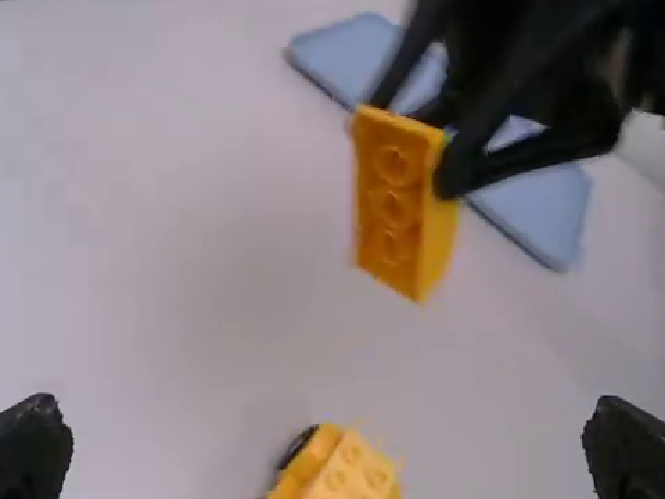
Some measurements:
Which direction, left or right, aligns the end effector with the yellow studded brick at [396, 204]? Easy: right.
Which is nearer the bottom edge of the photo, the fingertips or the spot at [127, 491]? The spot at [127, 491] is closer to the bottom edge than the fingertips.
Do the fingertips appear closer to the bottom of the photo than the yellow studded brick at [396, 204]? Yes.
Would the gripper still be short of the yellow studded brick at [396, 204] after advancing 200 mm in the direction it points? no
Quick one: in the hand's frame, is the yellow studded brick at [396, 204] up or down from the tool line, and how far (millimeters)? Offset is 2 mm up.
